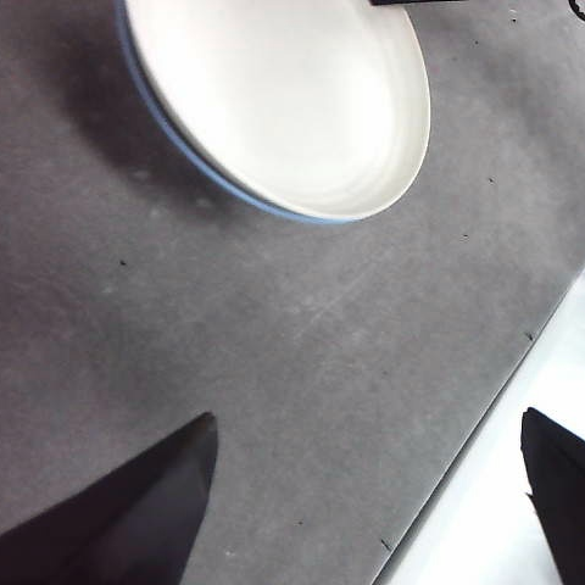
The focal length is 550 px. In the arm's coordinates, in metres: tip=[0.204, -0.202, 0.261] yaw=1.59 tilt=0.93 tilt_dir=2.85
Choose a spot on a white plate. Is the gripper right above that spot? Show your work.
White plate: at (278, 99)
Where the gripper would land: (214, 536)
Gap right in the image ≈ -0.007 m (measured parallel to the ground, though from here the point appears right of the landing spot)
Gap up in the image ≈ 0.246 m
Image right, in the arm's axes = (cos(yaw), sin(yaw)) = (cos(1.59), sin(1.59)) = (-0.019, 1.000)
Image up, in the arm's axes = (-sin(yaw), cos(yaw)) = (-1.000, -0.019)
Move = gap right * image right + gap up * image up = -0.007 * (-0.019, 1.000) + 0.246 * (-1.000, -0.019) = (-0.246, -0.012) m
Target = tip + move = (0.204, -0.202) + (-0.246, -0.012) = (-0.042, -0.214) m
Distance to move = sqrt((-0.246)^2 + (-0.012)^2) = 0.246 m
Lined up (within 0.02 m)? 0.246 >= 0.02, so no
